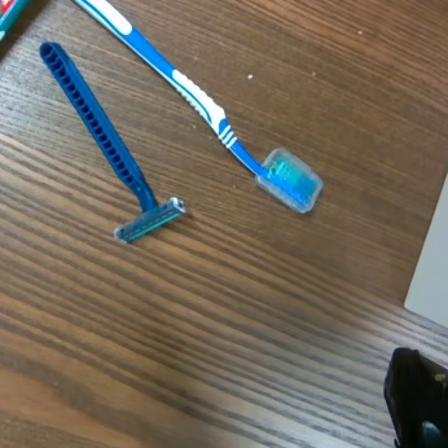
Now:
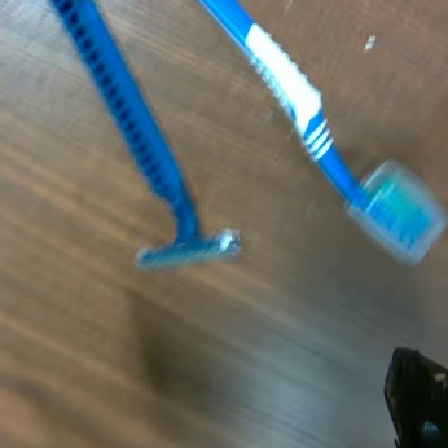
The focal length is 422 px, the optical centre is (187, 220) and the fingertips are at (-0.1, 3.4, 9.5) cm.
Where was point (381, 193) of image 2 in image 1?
[276, 167]
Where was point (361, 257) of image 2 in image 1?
[275, 218]
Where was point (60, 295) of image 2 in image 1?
[58, 274]
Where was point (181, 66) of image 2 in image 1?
[134, 98]
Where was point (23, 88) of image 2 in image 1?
[26, 123]
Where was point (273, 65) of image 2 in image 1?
[191, 90]
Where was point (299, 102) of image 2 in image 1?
[211, 112]
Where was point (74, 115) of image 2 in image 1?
[62, 139]
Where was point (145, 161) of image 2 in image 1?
[114, 160]
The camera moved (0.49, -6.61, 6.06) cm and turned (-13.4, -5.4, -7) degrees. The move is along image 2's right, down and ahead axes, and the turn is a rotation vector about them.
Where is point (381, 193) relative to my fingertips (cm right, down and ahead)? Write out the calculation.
Same point in image 1: (276, 167)
Lens distortion: small
With the camera's turn undone = (276, 167) rotated by (13.4, 5.4, 7) degrees = (338, 74)
Shift in y = 74 − 193 = -119 px
Pixels from centre = 74 − 220 = -146 px
Depth = (focal length × move down − pixels from centre × move ahead) / shift = (422 × (-6.61) − (-146) × 6.06) / (-119) = (-2789.42 − (-884.76)) / (-119) = -1904.66 / (-119) = 16.0 cm
Right of the camera = (x − centre x) × depth / focal length = (381 − 187) × 16.0 / 422 = 7.4 cm
Down from the camera = (y − centre y) × depth / focal length = (193 − 220) × 16.0 / 422 = -1.0 cm
Offset = (right, down, depth) − fingertips = (7.4, -1.0, 16.0) − (-0.1, 3.4, 9.5) = (7.5, -4.4, 6.5) cm
Between the fingers? no
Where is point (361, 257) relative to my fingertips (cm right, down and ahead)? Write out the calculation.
Same point in image 1: (275, 218)
Lens distortion: small
With the camera's turn undone = (275, 218) rotated by (13.4, 5.4, 7) degrees = (326, 130)
Shift in y = 130 − 257 = -127 px
Pixels from centre = 130 − 220 = -90 px
Depth = (focal length × move down − pixels from centre × move ahead) / shift = (422 × (-6.61) − (-90) × 6.06) / (-127) = (-2789.42 − (-545.4)) / (-127) = -2244.02 / (-127) = 17.7 cm
Right of the camera = (x − centre x) × depth / focal length = (361 − 187) × 17.7 / 422 = 7.3 cm
Down from the camera = (y − centre y) × depth / focal length = (257 − 220) × 17.7 / 422 = 1.6 cm
Offset = (right, down, depth) − fingertips = (7.3, 1.6, 17.7) − (-0.1, 3.4, 9.5) = (7.4, -1.8, 8.2) cm
Between the fingers? no
